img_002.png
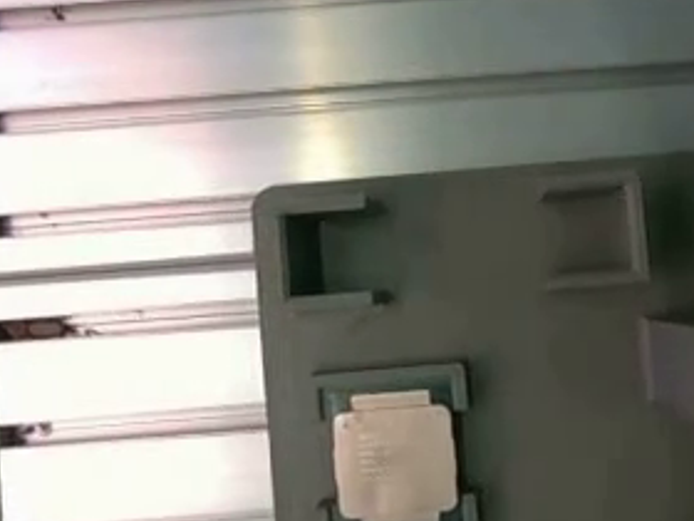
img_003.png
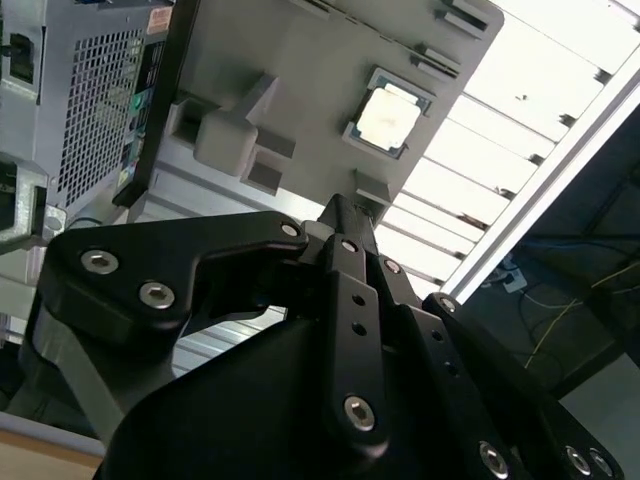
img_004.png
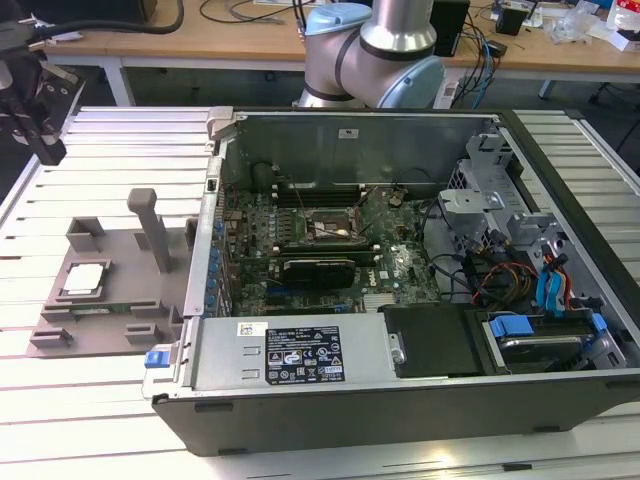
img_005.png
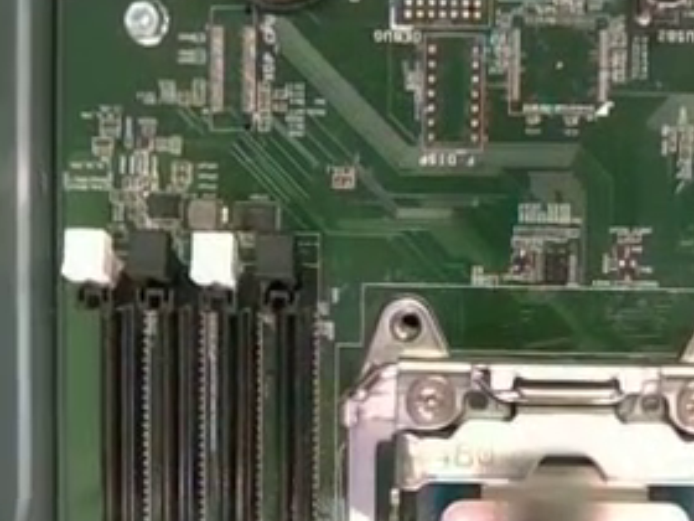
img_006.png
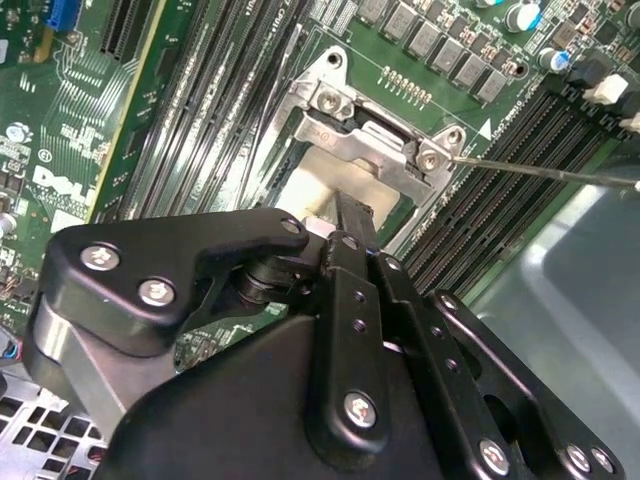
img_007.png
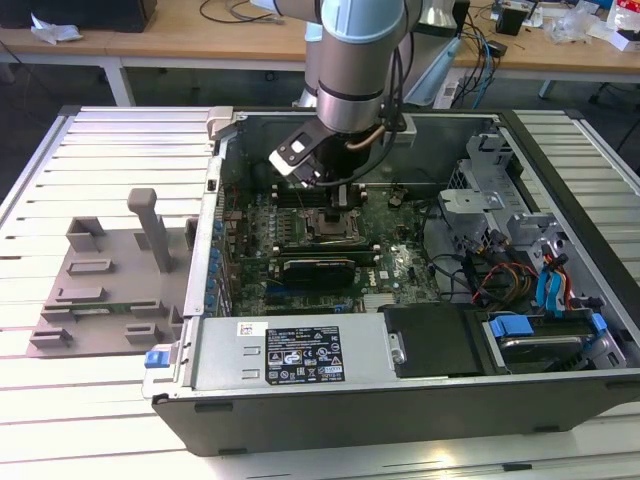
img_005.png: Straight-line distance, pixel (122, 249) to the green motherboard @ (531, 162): 72 millimetres.
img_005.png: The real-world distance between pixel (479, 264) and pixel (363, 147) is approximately 29 millimetres.
